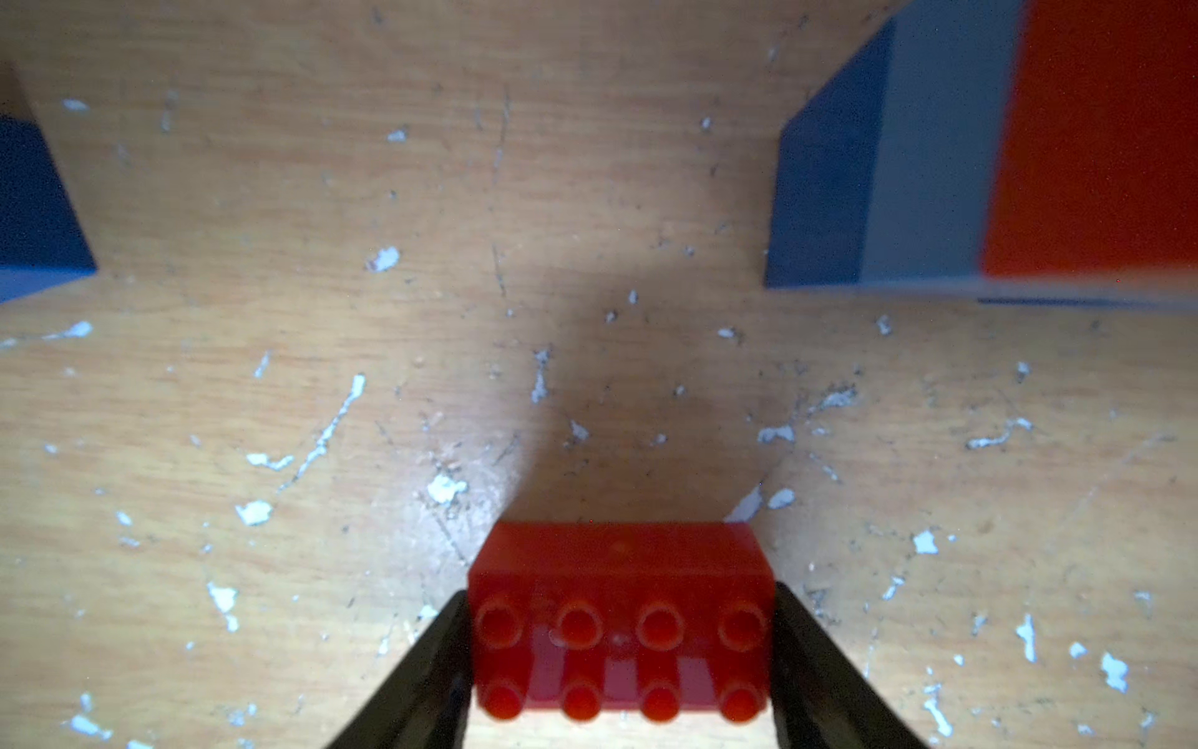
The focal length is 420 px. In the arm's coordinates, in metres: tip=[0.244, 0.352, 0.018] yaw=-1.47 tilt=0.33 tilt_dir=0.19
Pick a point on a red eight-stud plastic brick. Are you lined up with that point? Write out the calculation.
Red eight-stud plastic brick: pixel (623, 562)
Spot straight below the gripper: (609, 611)
Gap right in the image ≈ 0.003 m
Gap up in the image ≈ 0.017 m
Image right, in the arm's axes = (cos(yaw), sin(yaw)) = (cos(-1.47), sin(-1.47)) = (0.101, -0.995)
Image up, in the arm's axes = (-sin(yaw), cos(yaw)) = (0.995, 0.101)
Move = gap right * image right + gap up * image up = 0.003 * (0.101, -0.995) + 0.017 * (0.995, 0.101) = (0.017, -0.001) m
Target = tip + move = (0.244, 0.352) + (0.017, -0.001) = (0.261, 0.351) m
Length of the move = sqrt(0.017^2 + (-0.001)^2) = 0.017 m
Lined up (within 0.02 m)? 0.017 < 0.02, so yes
